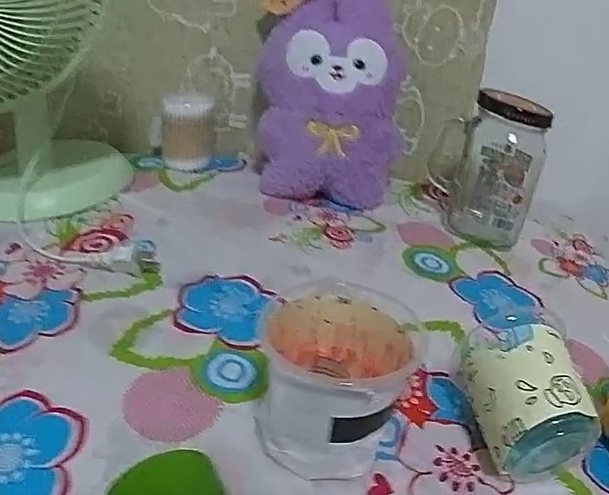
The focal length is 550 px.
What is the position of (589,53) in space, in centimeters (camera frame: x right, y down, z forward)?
(33.0, -25.0, 56.5)

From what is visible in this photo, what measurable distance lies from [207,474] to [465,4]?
54.4 centimetres

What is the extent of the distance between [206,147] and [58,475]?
414 millimetres

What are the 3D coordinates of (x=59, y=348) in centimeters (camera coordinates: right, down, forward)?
(-15.3, 5.8, 31.8)

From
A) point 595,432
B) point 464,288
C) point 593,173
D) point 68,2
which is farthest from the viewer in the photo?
point 593,173

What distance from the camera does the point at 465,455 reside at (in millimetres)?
286

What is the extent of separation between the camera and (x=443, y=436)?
297 millimetres

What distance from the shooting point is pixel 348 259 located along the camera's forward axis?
455 millimetres

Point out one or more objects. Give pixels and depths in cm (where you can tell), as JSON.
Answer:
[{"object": "purple plush", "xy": [329, 96], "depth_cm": 50.1}, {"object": "black band", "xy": [360, 427]}, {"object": "glass jar", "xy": [500, 168]}, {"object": "small cotton swab tub", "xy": [190, 132], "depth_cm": 56.5}, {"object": "pale yellow glass cup", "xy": [527, 402]}]

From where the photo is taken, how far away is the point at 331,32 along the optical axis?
50.8cm

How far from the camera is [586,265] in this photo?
1.756ft

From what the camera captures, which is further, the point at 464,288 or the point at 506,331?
the point at 464,288

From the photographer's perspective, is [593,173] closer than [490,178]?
No

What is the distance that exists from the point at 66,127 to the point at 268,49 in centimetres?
25.2

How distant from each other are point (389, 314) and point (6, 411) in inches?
8.49

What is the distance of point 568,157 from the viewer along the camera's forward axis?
62.8 centimetres

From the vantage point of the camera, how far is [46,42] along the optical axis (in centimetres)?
37.3

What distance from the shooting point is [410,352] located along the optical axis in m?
0.25
